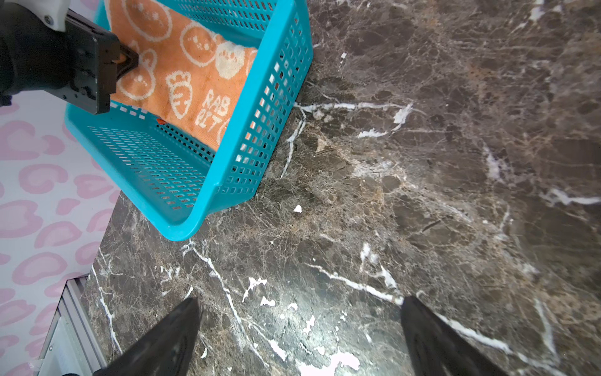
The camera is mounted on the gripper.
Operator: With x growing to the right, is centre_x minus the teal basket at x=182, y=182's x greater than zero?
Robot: Yes.
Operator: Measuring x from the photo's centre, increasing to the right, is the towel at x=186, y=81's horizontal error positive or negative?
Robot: Negative.
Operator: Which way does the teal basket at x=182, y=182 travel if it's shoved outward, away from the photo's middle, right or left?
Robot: Left.
